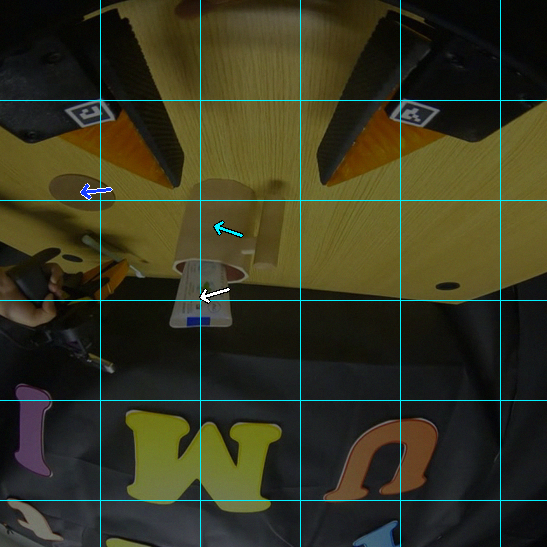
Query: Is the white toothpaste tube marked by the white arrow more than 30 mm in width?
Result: yes
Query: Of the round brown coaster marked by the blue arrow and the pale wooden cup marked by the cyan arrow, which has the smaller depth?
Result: pale wooden cup
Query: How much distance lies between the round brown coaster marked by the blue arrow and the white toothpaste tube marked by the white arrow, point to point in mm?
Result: 220
